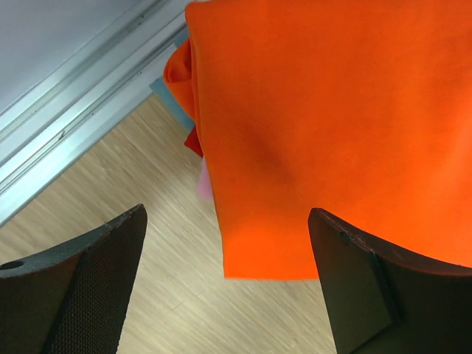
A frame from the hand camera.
Relative position in the image: is the metal rail at (67, 125) right or left of the orange t-shirt at (332, 125)?
A: left B: right
Answer: A
Okay, so there's the metal rail at (67, 125). Is the orange t-shirt at (332, 125) closer to the camera than that, or farther?
A: farther B: closer
Answer: B
